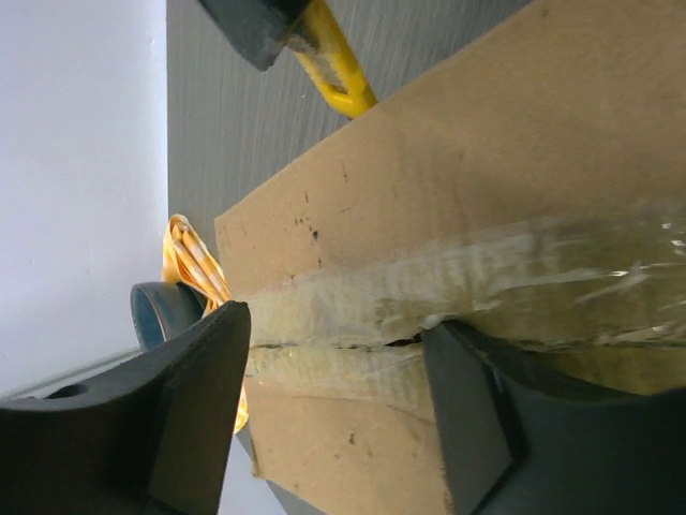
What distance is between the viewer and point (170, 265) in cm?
57.9

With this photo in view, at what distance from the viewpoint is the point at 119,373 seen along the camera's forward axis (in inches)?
3.29

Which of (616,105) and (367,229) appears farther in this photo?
(367,229)

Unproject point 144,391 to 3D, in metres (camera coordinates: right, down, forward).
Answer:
(-0.035, 0.023, 0.072)

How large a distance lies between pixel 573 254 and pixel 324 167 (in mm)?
101

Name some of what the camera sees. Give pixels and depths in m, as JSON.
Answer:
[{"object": "box", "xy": [461, 173], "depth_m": 0.124}]

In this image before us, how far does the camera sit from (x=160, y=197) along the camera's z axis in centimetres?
62.1

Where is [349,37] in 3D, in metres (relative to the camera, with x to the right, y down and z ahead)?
(0.004, -0.149, 0.280)

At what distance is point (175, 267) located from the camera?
22.47 inches

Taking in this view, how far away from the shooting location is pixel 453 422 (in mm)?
110

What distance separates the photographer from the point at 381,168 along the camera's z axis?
5.86 inches

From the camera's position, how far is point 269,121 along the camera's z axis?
0.372 m

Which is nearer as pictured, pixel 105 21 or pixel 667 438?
pixel 667 438

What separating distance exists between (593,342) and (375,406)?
0.092 metres

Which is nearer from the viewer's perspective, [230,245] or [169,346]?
[169,346]

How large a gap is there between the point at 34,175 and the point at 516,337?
23.10 inches

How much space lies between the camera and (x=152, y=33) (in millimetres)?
495

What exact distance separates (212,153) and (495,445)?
45.2 centimetres
